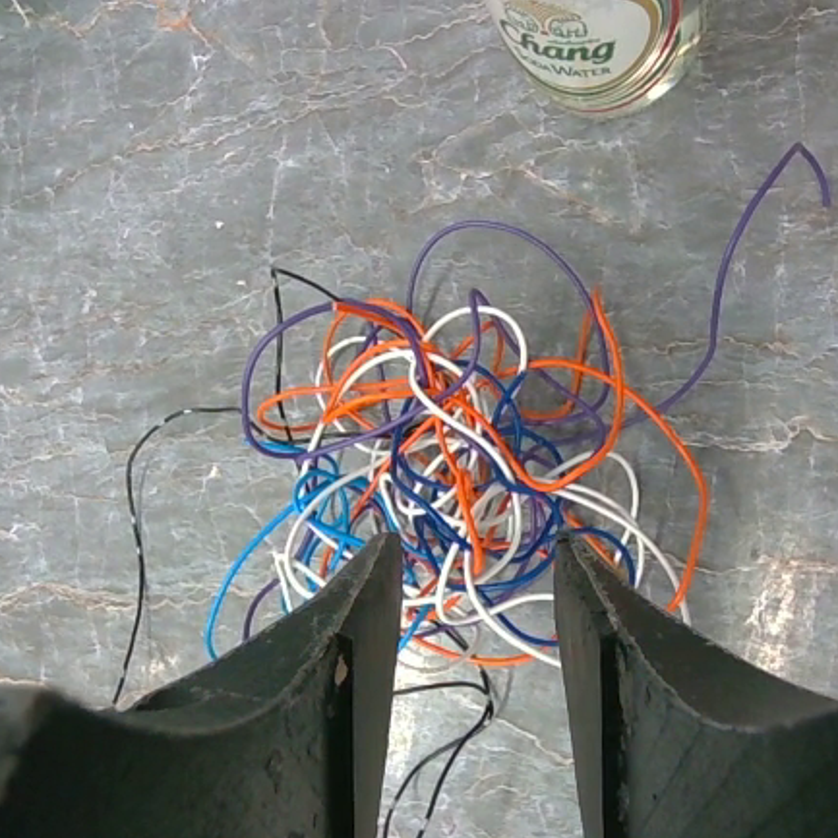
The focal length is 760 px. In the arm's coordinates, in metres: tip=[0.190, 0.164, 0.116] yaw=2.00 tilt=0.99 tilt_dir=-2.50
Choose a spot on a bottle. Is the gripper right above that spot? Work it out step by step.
Bottle: at (602, 55)
Going straight down, the gripper lands at: (573, 537)
Error right in the picture ≈ 0.021 m
Error up in the picture ≈ 0.131 m
Picture right, in the arm's axes = (cos(yaw), sin(yaw)) = (cos(2.00), sin(2.00)) = (-0.416, 0.909)
Picture up, in the arm's axes = (-sin(yaw), cos(yaw)) = (-0.909, -0.416)
Move = error right × picture right + error up × picture up = 0.021 × (-0.416, 0.909) + 0.131 × (-0.909, -0.416) = (-0.128, -0.035) m
New position = tip + move = (0.190, 0.164) + (-0.128, -0.035) = (0.062, 0.129) m
Distance to move = √((-0.128)² + (-0.035)²) = 0.133 m
Lined up (within 0.02 m)? 0.133 ≥ 0.02, so no
